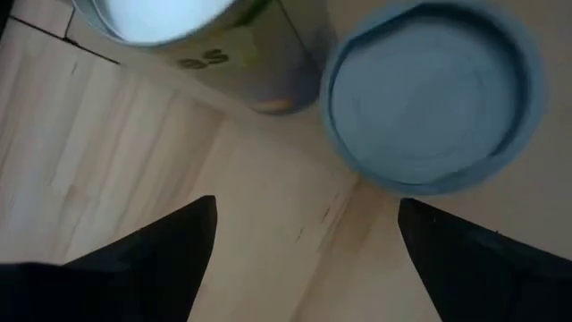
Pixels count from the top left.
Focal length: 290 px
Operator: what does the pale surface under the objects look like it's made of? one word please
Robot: wood
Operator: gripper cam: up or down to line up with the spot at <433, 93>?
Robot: up
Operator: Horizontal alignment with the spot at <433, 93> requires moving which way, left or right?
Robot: right
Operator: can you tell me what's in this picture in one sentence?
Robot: a robot gripper's black fingers are over a light wooden surface, with a printed can-like container and a round blue-grey object with a raised rim near the top.
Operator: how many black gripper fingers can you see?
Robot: two of them
